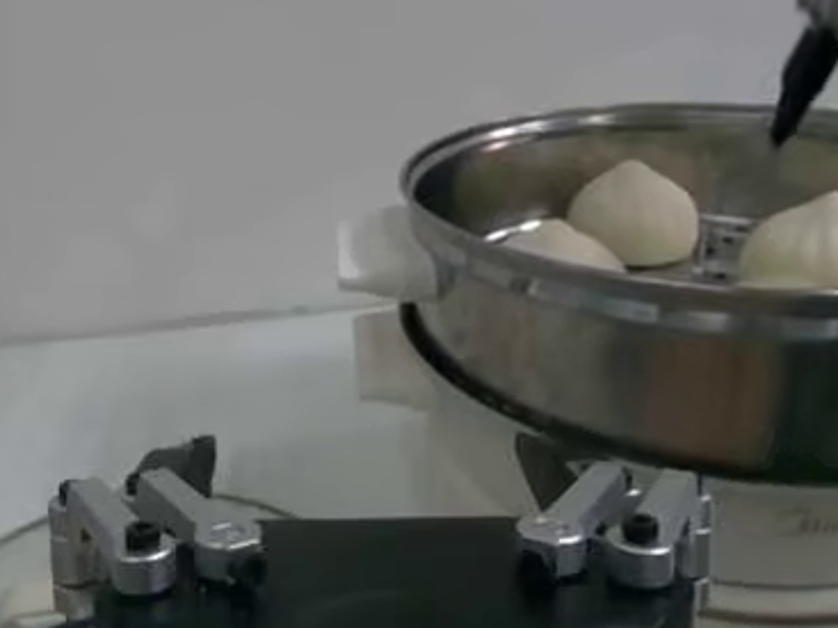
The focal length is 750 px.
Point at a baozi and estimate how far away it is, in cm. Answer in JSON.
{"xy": [633, 208], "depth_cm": 43.0}
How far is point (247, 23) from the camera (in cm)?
63.4
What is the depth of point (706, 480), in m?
0.264
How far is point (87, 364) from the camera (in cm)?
67.6
